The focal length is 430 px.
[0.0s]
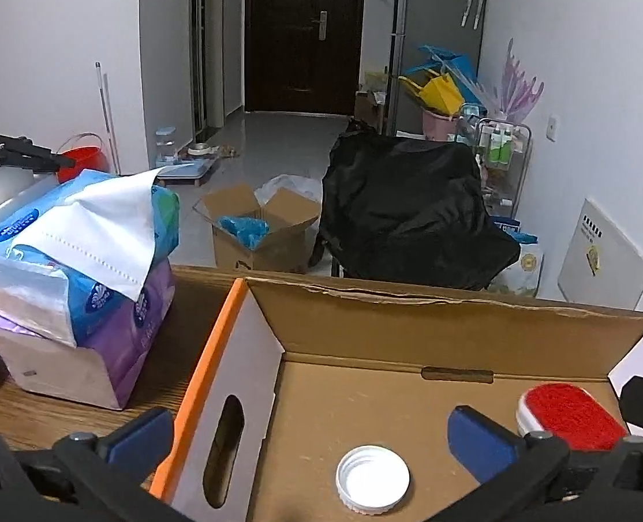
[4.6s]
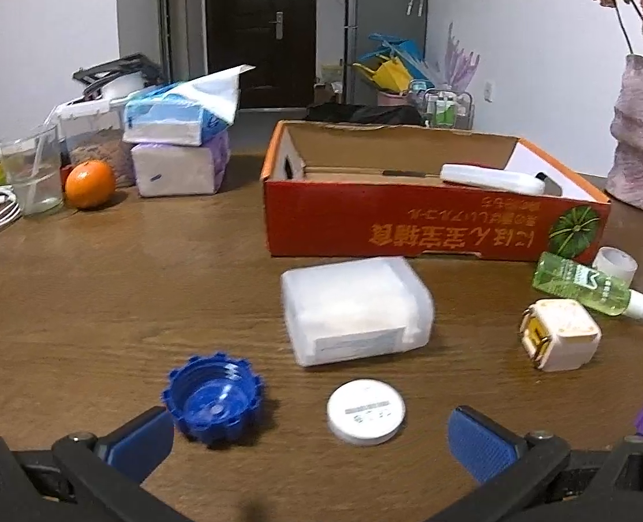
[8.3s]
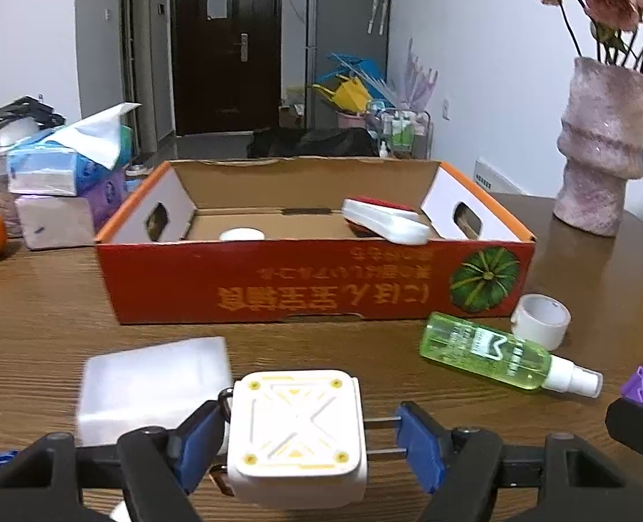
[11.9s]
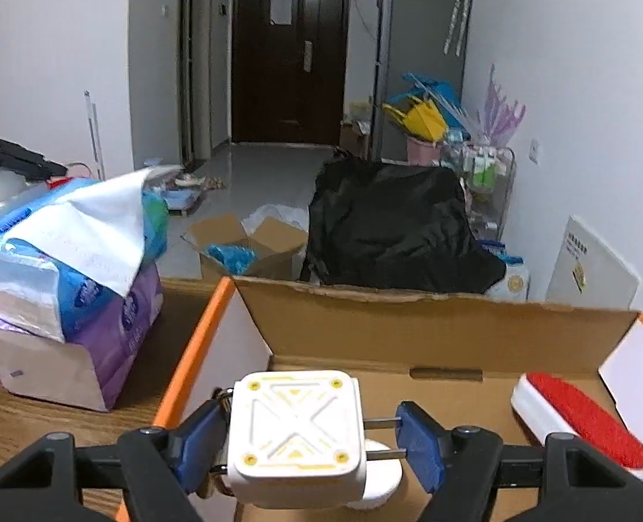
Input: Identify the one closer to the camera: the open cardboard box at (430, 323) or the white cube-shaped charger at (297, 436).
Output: The white cube-shaped charger.
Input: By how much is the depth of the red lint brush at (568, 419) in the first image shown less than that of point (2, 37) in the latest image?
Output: 1.68 m.
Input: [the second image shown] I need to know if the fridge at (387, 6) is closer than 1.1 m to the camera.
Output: No.
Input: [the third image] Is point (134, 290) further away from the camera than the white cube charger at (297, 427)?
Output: Yes.
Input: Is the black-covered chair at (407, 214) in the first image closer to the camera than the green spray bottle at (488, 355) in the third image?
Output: No.
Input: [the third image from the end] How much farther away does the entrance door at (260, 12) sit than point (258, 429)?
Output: 3.78 m.
